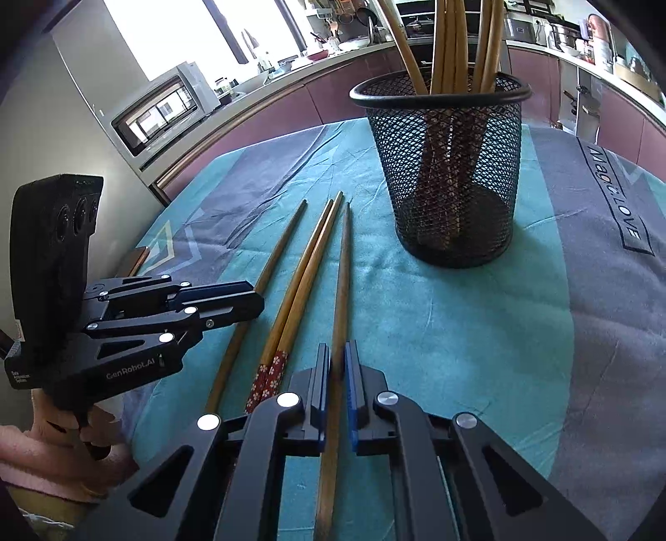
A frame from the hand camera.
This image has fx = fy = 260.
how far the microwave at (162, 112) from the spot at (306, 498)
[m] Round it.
0.98 m
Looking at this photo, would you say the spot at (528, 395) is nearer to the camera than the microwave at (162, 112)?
yes
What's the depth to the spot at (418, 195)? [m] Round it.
0.11 m
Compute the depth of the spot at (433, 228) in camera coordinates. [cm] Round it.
12 cm
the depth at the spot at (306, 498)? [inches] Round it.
4 in
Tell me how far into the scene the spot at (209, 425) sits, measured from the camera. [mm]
61 mm
